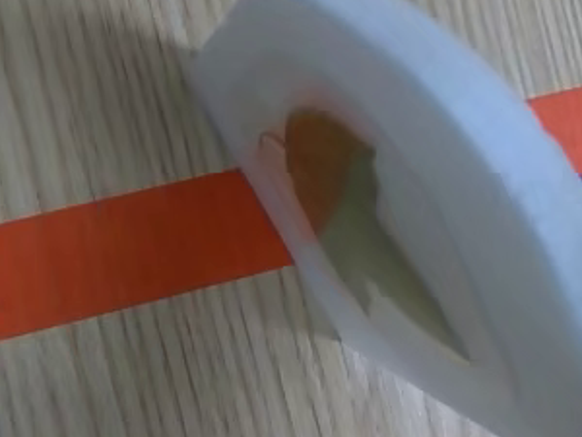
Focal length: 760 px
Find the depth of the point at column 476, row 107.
7 cm
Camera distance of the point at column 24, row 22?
14 cm
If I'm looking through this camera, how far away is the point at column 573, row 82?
16 cm
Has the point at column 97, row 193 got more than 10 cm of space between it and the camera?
yes
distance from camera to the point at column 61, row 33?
14 cm
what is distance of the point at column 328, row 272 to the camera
13 cm
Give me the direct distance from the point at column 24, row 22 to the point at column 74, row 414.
7 cm
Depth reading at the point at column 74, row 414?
14 cm
